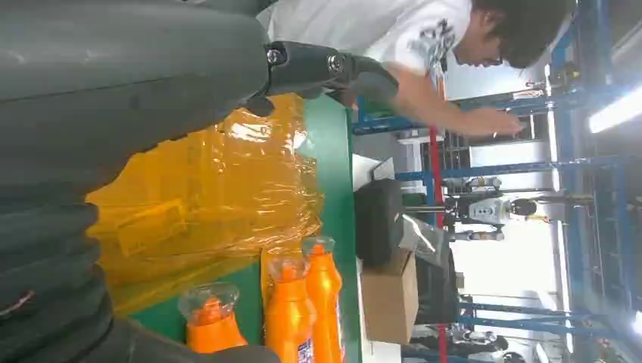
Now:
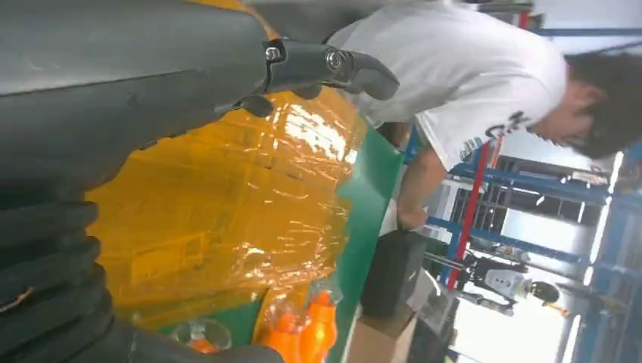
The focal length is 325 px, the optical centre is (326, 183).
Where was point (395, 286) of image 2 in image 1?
[384, 230]
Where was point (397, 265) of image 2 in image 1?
[379, 210]
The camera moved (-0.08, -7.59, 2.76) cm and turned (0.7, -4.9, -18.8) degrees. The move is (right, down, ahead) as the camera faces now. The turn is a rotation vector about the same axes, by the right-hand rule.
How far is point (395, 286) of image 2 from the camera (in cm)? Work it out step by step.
Same point in image 1: (384, 230)
Lens distortion: small
Without the rotation = (384, 230) rotated by (-0.7, 4.9, 18.8) degrees = (393, 256)
Disparity in y = 256 - 286 = -30 px
Pixels from centre = 256 - 183 = 73 px
Depth = (focal length × move down - pixels from centre × move ahead) / disparity = (325 × (-7.59) - 73 × 2.76) / (-30) = (-2466.75 - 201.48) / (-30) = -2668.23 / (-30) = 88.9 cm
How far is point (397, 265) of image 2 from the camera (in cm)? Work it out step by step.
Same point in image 1: (379, 210)
Lens distortion: small
Without the rotation = (379, 210) rotated by (-0.7, 4.9, 18.8) degrees = (395, 235)
Disparity in y = 235 - 265 = -30 px
Pixels from centre = 235 - 183 = 52 px
Depth = (focal length × move down - pixels from centre × move ahead) / disparity = (325 × (-7.59) - 52 × 2.76) / (-30) = (-2466.75 - 143.52) / (-30) = -2610.27 / (-30) = 87.0 cm
